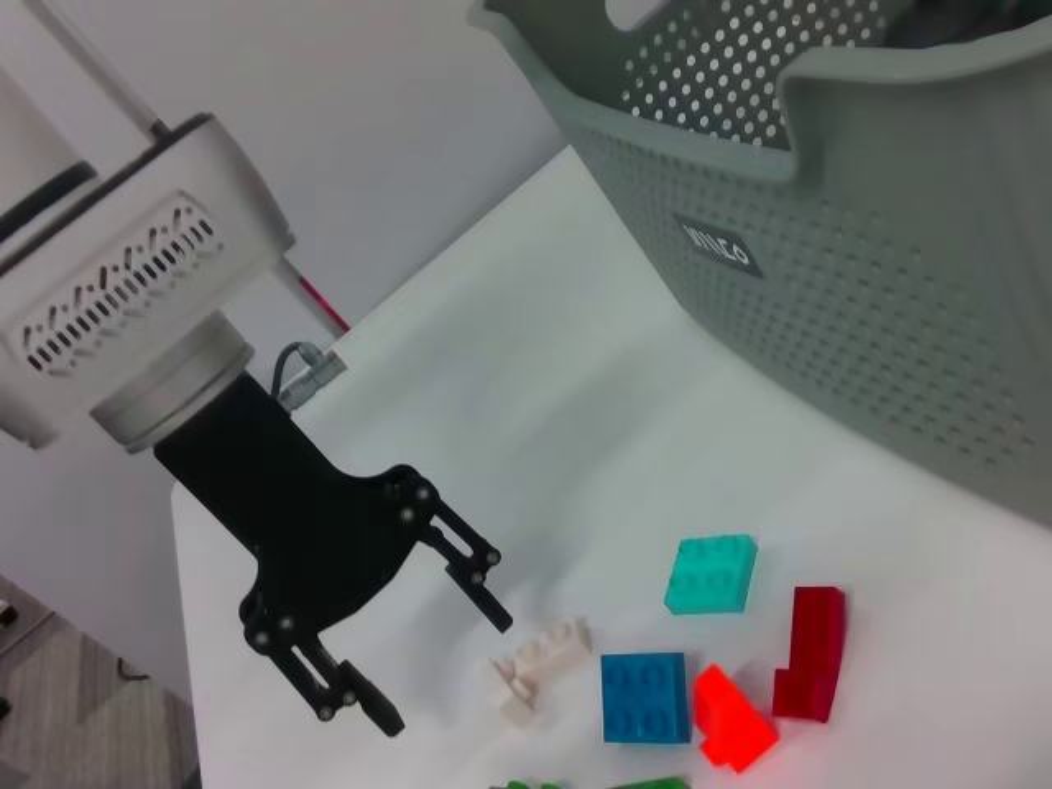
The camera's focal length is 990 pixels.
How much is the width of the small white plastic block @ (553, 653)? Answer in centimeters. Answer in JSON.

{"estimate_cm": 2.0}

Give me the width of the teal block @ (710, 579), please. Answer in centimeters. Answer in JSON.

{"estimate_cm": 3.1}

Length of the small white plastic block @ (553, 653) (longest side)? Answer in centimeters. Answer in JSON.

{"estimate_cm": 3.5}

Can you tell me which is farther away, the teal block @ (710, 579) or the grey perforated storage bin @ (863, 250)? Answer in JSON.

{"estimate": "teal block"}

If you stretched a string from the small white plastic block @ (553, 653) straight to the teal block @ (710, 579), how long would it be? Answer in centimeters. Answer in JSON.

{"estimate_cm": 7.6}

